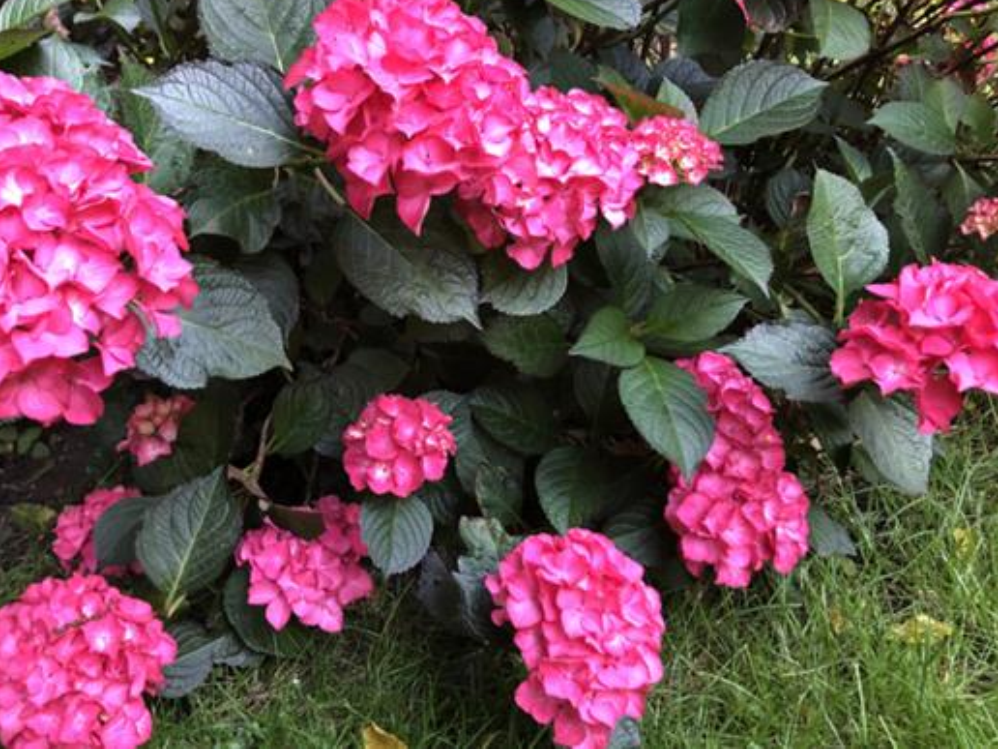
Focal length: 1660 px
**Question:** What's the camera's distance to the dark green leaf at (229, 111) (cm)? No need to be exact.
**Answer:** 113 centimeters

